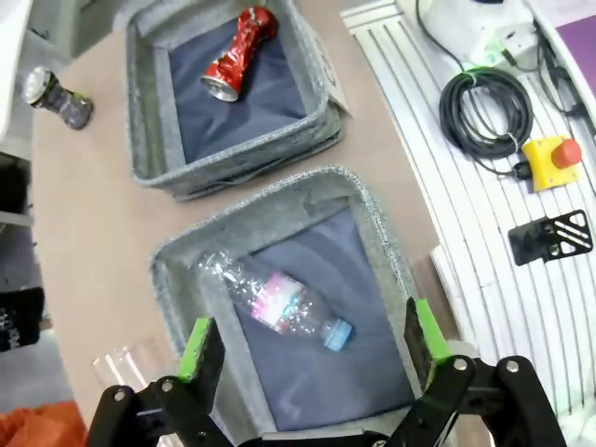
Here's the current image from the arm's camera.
Prompt: Looking from the camera, where would a wedge on the red can at (222,78) stop it from drifting sideways into the dark can at (44,92), left or right?
Response: left

Prompt: Putting the plastic bottle at (274,298) into the spot the dark can at (44,92) currently occupies means moving it which way in the image, right or left?
Response: left

